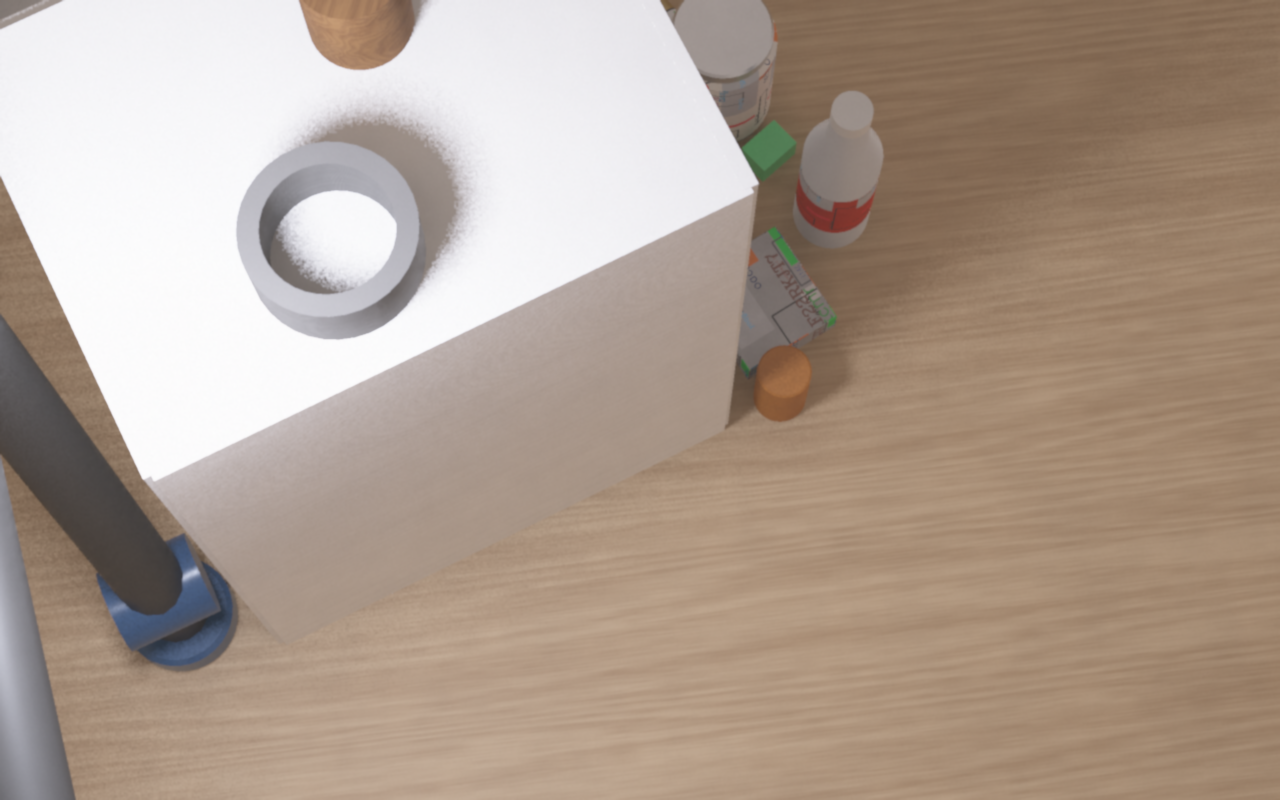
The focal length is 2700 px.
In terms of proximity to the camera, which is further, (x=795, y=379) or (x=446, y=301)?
(x=795, y=379)

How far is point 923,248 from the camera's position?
2138 millimetres

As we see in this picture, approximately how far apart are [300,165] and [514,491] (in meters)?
0.50

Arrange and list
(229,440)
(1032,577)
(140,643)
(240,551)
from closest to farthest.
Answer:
(229,440)
(240,551)
(140,643)
(1032,577)

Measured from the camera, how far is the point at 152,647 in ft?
6.64

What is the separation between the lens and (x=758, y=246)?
210.8 centimetres

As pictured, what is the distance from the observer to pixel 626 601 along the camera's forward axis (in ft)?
6.79

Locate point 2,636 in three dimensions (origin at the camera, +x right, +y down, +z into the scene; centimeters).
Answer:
(-32.7, 12.1, 138.4)

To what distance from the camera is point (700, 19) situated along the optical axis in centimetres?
202.9

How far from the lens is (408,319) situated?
1.52 meters

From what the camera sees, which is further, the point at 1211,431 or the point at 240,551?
the point at 1211,431

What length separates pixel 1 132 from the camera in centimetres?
155.2

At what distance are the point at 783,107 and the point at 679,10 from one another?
0.17 meters

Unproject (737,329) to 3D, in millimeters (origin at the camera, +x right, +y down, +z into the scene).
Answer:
(66, -48, 1837)

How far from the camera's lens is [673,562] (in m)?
2.08

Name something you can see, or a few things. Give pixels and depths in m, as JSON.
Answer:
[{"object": "box", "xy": [778, 303], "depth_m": 2.096}, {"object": "block", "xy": [769, 150], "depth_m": 2.130}]

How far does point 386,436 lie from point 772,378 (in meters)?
0.46

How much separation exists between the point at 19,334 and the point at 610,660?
20.97 inches
